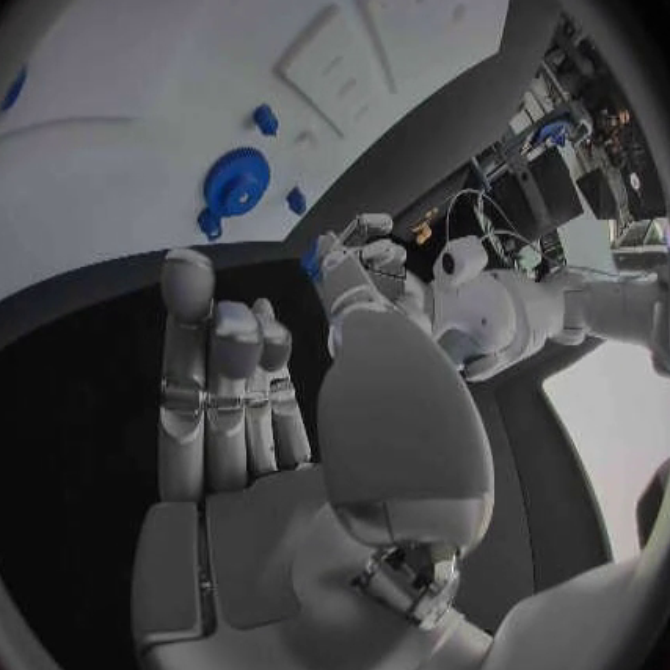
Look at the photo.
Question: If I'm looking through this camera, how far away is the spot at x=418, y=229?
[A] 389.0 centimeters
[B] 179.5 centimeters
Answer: B

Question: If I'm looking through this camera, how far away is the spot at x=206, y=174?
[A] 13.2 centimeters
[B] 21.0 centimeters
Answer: A

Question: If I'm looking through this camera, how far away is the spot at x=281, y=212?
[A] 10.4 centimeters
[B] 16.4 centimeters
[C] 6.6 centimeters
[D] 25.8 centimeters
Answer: D

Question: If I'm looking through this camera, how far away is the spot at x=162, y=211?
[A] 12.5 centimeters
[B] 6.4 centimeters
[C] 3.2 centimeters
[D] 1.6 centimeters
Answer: A

